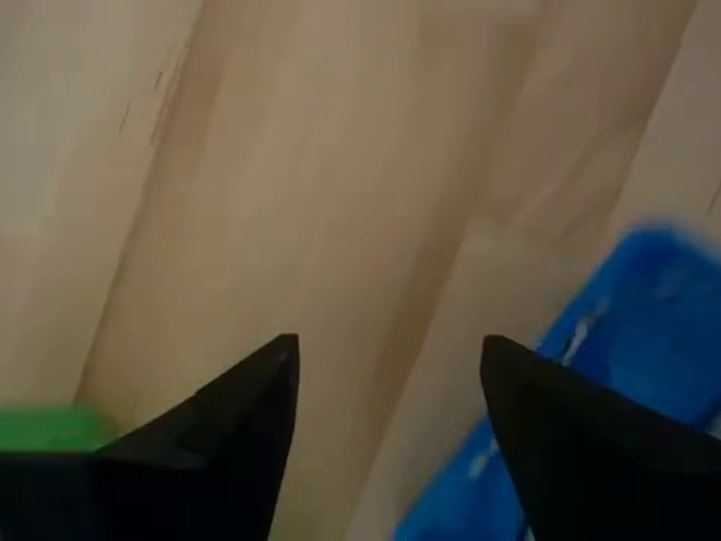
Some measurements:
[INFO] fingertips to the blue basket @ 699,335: 0.121 meters
